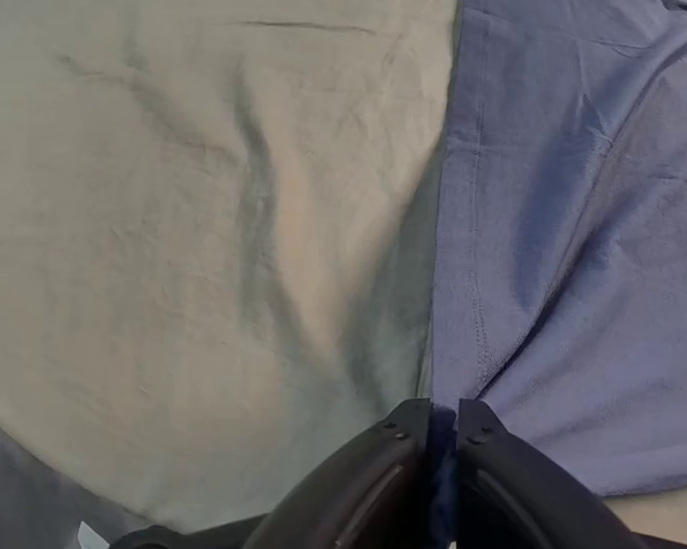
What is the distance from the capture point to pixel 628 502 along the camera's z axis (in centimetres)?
13.8

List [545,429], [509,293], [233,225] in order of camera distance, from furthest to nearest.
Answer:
[233,225] → [509,293] → [545,429]

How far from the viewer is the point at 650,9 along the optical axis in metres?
0.254

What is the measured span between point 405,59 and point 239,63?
0.381 feet

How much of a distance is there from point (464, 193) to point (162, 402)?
0.604 ft

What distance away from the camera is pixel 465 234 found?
19.3 centimetres

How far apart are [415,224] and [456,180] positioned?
0.114 feet

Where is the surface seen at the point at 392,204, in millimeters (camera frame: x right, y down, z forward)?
(24, -36, 204)

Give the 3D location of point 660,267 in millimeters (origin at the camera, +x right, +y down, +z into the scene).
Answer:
(167, 0, 171)

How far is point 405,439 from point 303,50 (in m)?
0.257

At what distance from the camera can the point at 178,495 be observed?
6.54 inches

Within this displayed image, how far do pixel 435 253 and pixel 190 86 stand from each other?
20.3 centimetres

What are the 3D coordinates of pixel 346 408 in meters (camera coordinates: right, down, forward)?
(-0.001, 0.058, 0.172)

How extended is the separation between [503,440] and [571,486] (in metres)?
0.020

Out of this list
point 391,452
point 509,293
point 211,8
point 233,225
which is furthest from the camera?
point 211,8

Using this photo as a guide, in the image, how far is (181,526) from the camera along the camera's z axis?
6.32 inches

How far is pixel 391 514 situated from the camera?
74 mm

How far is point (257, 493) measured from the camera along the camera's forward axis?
0.163 m

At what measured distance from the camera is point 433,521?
8.9 cm

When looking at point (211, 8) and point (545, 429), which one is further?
point (211, 8)

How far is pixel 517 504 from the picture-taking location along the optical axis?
2.43 inches

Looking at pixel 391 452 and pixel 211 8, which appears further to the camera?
pixel 211 8

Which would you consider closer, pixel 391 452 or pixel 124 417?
pixel 391 452
